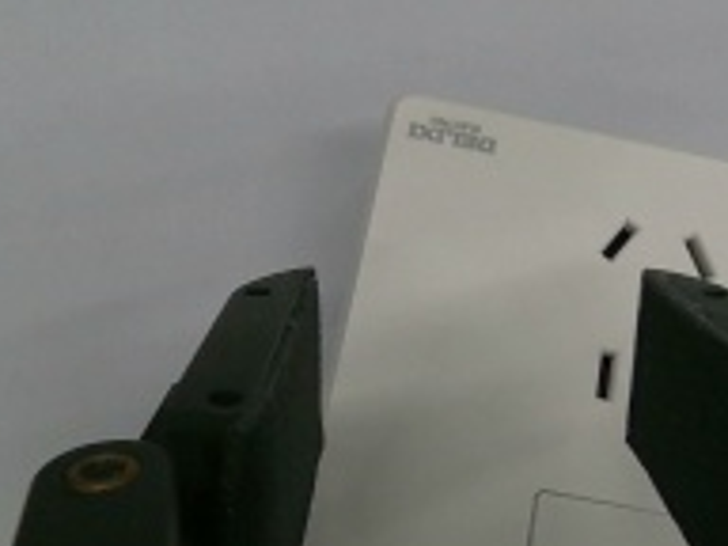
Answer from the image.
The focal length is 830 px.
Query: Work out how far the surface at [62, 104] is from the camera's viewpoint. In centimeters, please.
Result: 16.8 cm
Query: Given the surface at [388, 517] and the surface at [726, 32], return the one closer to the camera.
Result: the surface at [388, 517]
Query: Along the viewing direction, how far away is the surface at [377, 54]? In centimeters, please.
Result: 17.4 cm
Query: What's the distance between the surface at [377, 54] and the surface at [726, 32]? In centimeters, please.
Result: 7.7 cm
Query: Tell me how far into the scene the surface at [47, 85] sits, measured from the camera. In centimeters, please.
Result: 17.0 cm
